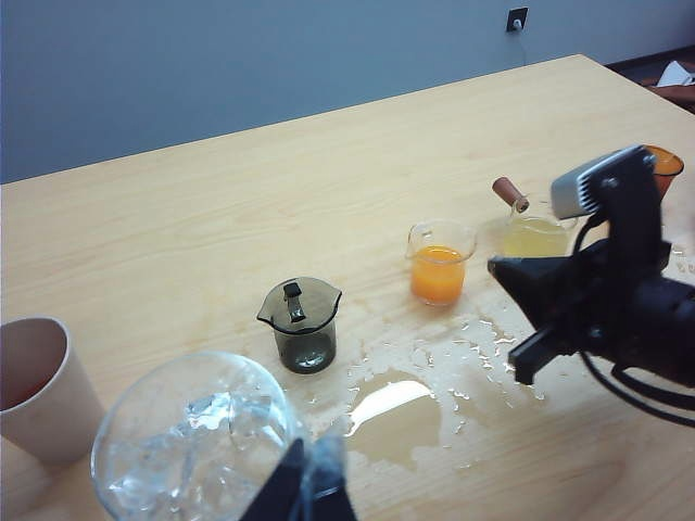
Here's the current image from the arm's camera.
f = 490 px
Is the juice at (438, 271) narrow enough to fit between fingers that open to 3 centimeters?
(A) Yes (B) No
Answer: B
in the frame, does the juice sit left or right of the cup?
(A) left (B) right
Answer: B
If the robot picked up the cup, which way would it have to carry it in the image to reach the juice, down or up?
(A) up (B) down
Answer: A
